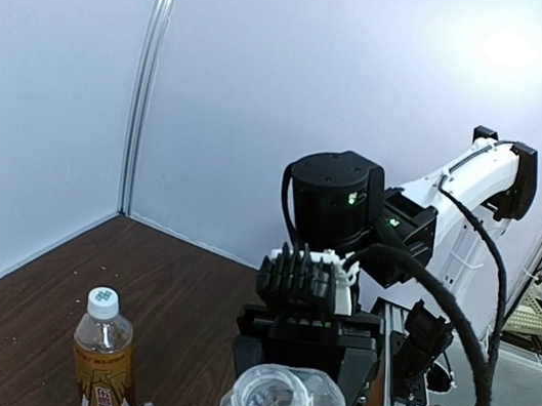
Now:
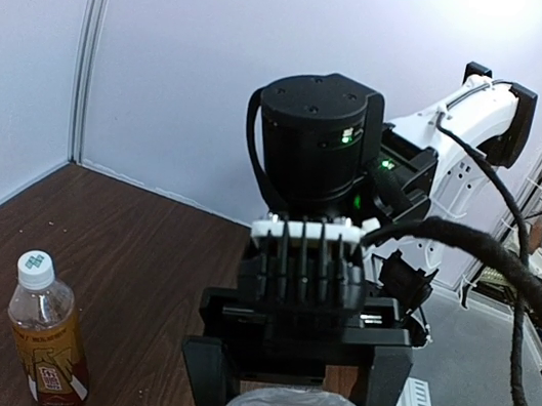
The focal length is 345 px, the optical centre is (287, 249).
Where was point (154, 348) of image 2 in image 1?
[196, 383]
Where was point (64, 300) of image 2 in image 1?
[124, 331]
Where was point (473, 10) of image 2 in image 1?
[487, 71]
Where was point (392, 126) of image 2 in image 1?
[402, 190]
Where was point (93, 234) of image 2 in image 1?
[142, 280]
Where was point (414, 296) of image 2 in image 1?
[435, 343]
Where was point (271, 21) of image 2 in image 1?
[304, 90]
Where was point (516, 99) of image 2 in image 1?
[517, 157]
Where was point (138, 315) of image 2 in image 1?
[183, 354]
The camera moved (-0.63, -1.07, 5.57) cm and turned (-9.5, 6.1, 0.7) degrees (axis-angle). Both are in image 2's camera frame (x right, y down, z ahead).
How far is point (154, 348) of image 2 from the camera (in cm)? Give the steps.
Match in image 1: (196, 383)
Lens distortion: too large to triangulate
Depth by eye ≈ 41.2 cm
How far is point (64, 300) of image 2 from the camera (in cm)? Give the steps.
Match in image 1: (124, 331)
Lens distortion: too large to triangulate
Depth by eye ≈ 24.7 cm
